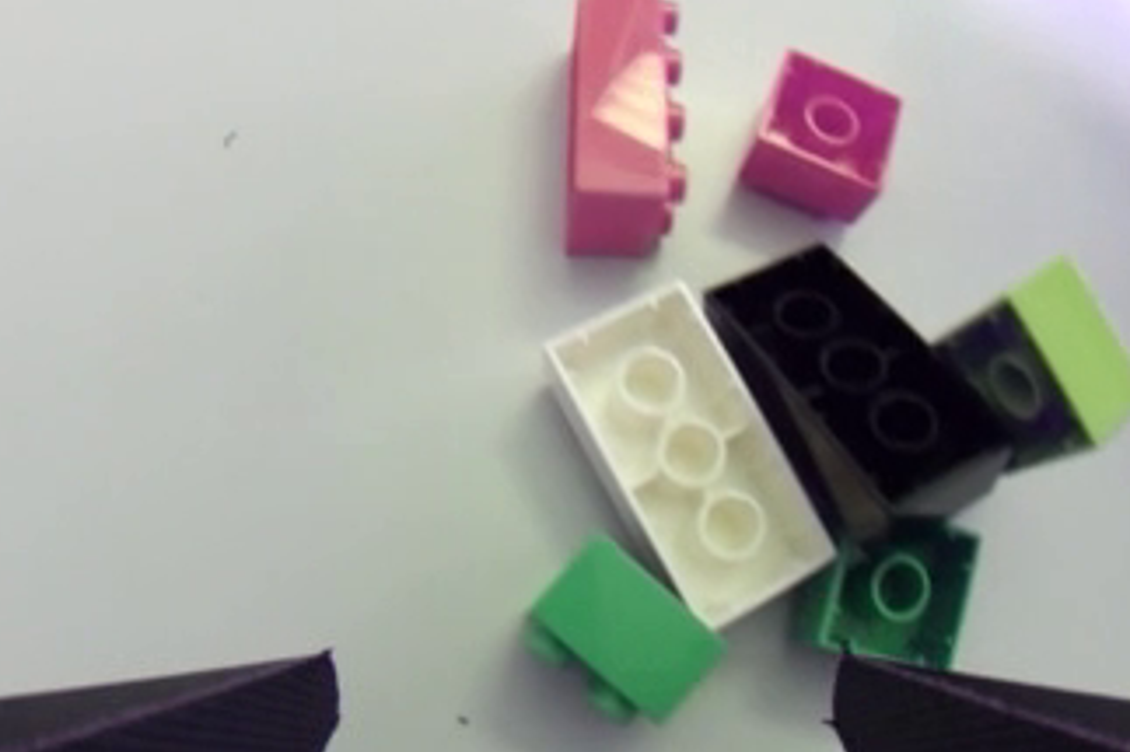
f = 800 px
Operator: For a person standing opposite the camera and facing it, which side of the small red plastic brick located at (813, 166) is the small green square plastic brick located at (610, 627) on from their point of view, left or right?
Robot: right
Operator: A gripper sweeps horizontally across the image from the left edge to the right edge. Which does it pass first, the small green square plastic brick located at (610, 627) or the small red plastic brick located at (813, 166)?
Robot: the small green square plastic brick
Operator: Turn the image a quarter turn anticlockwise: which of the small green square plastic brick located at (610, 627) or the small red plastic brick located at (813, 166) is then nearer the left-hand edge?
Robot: the small red plastic brick
